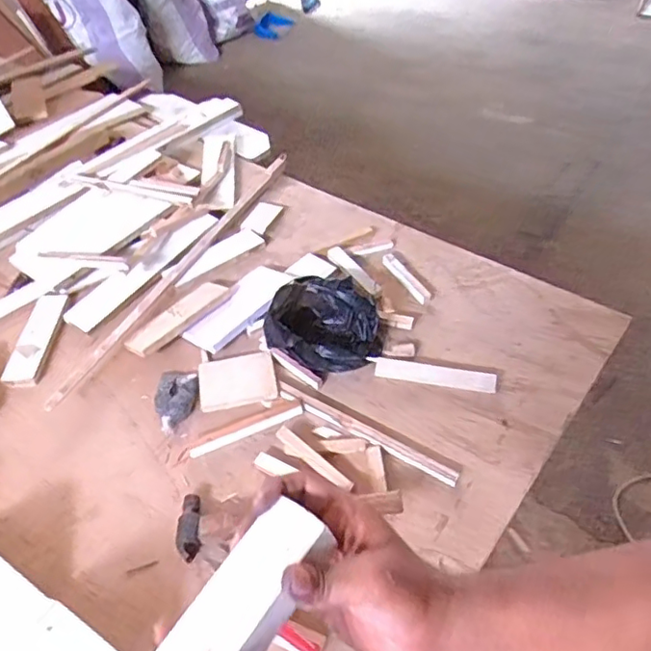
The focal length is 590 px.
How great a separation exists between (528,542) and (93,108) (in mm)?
1535

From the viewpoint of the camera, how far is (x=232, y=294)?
3.542ft

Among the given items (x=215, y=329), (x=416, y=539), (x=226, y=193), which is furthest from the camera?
(x=226, y=193)

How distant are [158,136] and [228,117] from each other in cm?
18.8

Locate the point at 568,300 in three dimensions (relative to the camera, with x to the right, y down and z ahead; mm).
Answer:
(437, -44, 1064)

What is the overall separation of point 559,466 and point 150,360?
3.650ft

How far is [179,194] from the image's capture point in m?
1.222

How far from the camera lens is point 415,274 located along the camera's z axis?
1116mm

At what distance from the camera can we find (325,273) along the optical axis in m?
1.151

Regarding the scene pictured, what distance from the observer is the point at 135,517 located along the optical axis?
83.8cm

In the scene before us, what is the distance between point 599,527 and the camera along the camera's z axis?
59.38 inches

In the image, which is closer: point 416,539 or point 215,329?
point 416,539

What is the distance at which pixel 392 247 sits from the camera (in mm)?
1167

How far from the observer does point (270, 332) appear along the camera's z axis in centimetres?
97.9

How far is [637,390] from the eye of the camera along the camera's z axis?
1.696 meters

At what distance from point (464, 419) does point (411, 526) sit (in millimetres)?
197

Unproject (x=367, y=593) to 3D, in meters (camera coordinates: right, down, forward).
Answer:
(0.024, 0.152, 0.335)

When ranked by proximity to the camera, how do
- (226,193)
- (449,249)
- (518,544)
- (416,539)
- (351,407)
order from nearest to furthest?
(416,539)
(351,407)
(449,249)
(226,193)
(518,544)

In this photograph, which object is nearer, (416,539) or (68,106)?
(416,539)

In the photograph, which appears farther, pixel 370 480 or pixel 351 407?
pixel 351 407

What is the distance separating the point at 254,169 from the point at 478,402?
2.554 ft

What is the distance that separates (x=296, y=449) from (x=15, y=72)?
144.7 centimetres

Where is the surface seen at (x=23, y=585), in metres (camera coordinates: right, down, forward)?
(-0.370, 0.318, 0.726)
